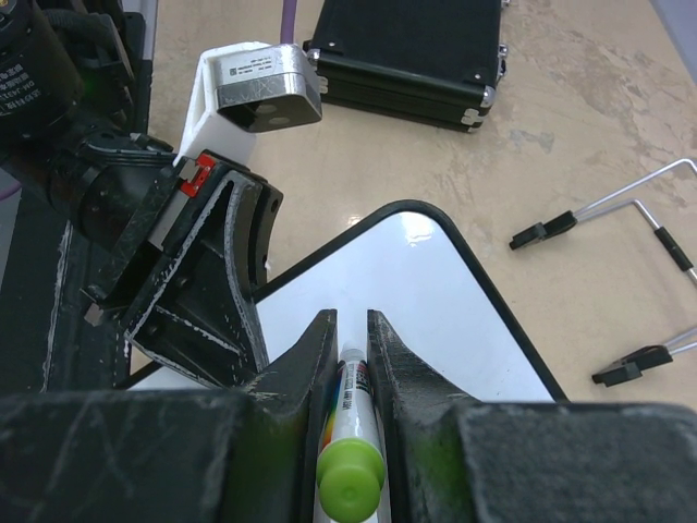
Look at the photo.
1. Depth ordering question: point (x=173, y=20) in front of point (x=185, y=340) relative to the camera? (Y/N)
N
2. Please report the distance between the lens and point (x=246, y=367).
21.7 cm
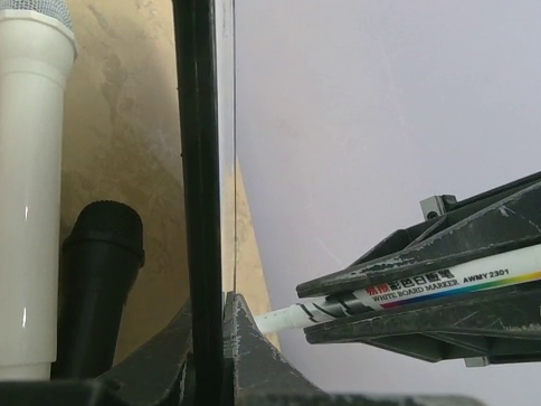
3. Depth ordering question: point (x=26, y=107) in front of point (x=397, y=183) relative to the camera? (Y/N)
Y
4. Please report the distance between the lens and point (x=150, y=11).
48.5 cm
